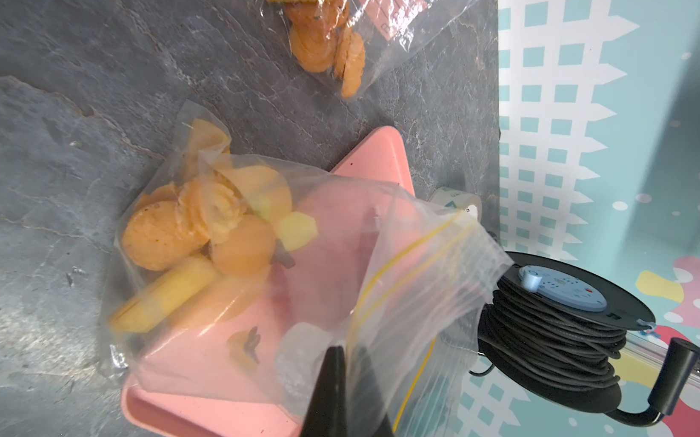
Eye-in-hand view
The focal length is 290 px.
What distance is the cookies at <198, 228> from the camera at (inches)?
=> around 6.4 inches
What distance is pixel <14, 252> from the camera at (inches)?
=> around 5.3 inches
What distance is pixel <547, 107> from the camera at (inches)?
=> around 19.6 inches
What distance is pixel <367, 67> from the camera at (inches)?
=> around 8.6 inches
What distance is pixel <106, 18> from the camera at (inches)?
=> around 5.2 inches
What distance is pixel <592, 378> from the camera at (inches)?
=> around 17.4 inches
